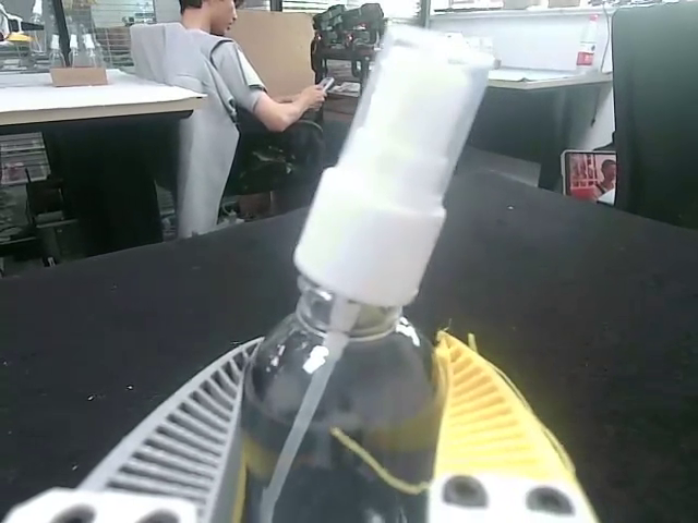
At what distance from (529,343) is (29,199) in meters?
1.670

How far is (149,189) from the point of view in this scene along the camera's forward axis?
129.0 cm

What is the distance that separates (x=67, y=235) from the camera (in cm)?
146.4

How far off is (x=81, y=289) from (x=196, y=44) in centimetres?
121.9

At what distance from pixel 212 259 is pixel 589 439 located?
0.841 feet

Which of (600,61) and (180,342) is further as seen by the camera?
(600,61)

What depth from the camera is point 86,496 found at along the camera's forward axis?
72 mm

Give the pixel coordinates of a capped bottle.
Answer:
[328,393]

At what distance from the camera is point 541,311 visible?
30.0 cm

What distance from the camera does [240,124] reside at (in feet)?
4.933

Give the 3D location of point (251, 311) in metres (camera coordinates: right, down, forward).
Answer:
(-0.050, 0.032, 0.293)

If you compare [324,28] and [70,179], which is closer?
[70,179]

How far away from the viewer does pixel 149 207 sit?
1.301 metres

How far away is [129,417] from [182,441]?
5.72 inches

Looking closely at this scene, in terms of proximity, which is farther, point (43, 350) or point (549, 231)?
point (549, 231)

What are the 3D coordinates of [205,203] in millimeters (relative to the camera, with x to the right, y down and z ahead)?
(-376, -153, 1427)

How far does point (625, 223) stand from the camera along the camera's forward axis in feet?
1.416

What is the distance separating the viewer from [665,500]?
0.591 feet
